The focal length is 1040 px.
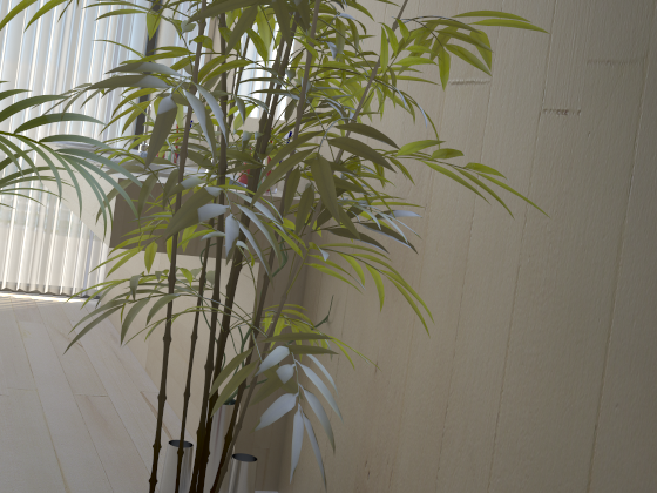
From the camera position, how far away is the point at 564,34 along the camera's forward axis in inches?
68.3

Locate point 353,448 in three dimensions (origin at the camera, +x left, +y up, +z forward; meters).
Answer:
(-0.05, -0.45, 2.39)

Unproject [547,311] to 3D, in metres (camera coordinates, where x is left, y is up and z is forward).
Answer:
(-0.35, -0.10, 1.73)

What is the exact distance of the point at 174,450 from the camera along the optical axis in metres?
2.62

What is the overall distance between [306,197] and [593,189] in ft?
1.59

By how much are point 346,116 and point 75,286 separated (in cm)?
385

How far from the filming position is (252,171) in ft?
5.26

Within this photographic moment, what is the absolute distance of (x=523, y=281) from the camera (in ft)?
5.89

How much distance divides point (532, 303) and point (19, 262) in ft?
11.9

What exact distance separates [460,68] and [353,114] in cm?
64

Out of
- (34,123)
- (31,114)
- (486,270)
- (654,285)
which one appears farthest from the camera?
(31,114)

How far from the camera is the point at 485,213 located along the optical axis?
6.35 ft

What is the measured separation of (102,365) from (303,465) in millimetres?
1435

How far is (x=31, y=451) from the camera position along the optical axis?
282 centimetres

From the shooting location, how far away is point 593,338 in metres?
1.61

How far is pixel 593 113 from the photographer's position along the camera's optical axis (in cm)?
165

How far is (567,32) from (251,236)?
0.72 meters

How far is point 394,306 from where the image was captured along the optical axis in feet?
7.40

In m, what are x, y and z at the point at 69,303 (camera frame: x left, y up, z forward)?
(1.25, -0.28, 4.98)

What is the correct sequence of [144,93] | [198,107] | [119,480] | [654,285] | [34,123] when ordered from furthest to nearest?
[119,480]
[144,93]
[654,285]
[34,123]
[198,107]

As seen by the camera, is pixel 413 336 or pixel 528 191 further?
pixel 413 336

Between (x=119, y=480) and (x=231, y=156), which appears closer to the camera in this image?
(x=231, y=156)

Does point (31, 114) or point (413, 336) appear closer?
point (413, 336)
